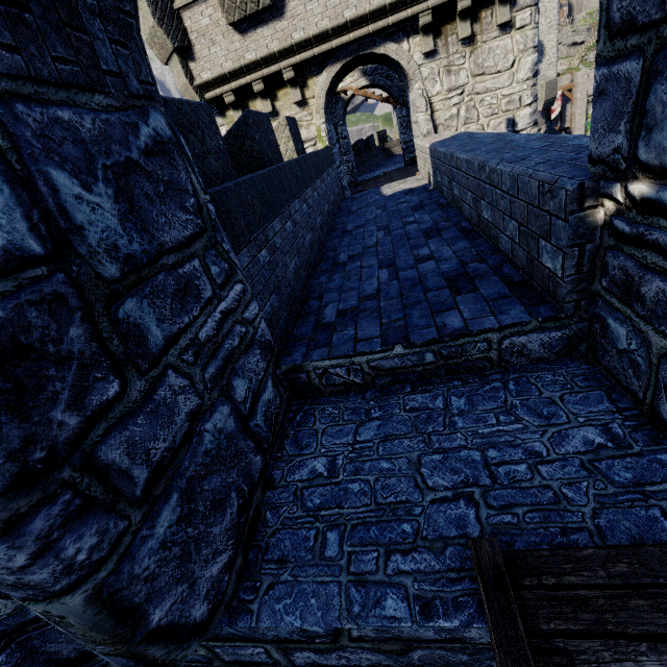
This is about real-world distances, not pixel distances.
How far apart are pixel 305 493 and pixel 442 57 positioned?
1207cm

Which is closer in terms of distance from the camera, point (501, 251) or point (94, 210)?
point (94, 210)

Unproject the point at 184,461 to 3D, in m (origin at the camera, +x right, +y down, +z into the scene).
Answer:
(-0.84, 0.72, 1.89)

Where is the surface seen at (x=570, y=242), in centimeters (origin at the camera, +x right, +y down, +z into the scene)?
(176, -68, 247)

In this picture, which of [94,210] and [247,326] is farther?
[247,326]

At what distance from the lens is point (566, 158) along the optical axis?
2.93 m

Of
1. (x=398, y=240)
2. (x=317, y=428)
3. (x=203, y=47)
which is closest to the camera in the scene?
(x=317, y=428)

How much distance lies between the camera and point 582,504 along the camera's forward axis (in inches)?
78.1

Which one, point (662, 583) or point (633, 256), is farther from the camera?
point (633, 256)

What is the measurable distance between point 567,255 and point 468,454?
66.0 inches

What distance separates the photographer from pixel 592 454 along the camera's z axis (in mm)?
2207

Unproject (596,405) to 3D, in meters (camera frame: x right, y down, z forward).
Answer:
(1.97, 0.54, 2.50)

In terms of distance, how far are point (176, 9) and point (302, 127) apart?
14.3 feet

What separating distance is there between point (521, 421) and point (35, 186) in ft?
10.5

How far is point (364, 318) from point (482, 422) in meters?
1.63

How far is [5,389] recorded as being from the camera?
1149 millimetres

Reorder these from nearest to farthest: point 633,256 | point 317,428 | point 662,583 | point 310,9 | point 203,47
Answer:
point 662,583
point 633,256
point 317,428
point 310,9
point 203,47

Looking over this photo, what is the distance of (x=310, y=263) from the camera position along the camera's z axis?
5516mm

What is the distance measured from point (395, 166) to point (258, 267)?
19010 millimetres

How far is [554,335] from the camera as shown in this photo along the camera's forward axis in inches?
113

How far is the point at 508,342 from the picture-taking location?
2.96 meters

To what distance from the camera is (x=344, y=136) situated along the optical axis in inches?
692

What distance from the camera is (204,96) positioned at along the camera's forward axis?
1035cm
